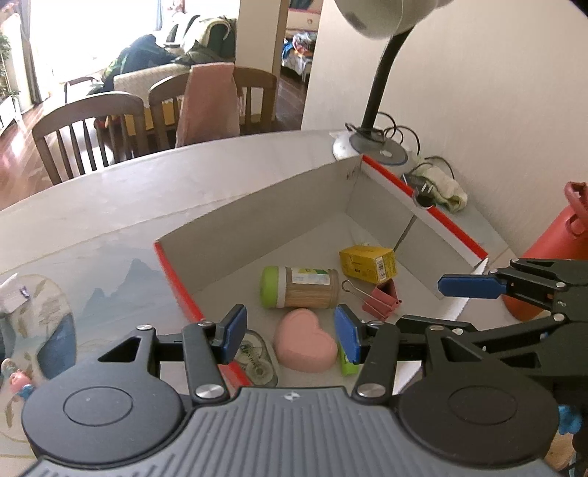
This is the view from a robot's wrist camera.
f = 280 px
Q1. whats closer to the camera the spot at pixel column 99, row 216 or the spot at pixel column 370, row 77
Tell me briefly.
A1. The spot at pixel column 99, row 216 is in front.

Q2. Determine the distance from the spot at pixel column 220, row 346 to the spot at pixel column 335, row 232. Tell me briefly.
A2. Around 12.3 inches, point to point.

Q3. I want to know how far the spot at pixel column 335, row 232 is from the camera. Tell me briefly.
A3. Depth: 15.4 inches.

Q4. Which one's further back, the spot at pixel column 231, row 64 or the spot at pixel column 458, row 90? Tell me briefly.
A4. The spot at pixel column 231, row 64 lies farther out.

Q5. Tell me the distance between the spot at pixel column 458, row 90 and the spot at pixel column 370, row 77. Tell me briefly.
A5. Approximately 12.1 inches.

Q6. what depth is the spot at pixel column 220, row 346 at
Tell me briefly.
A6. I'd estimate 3.8 inches.

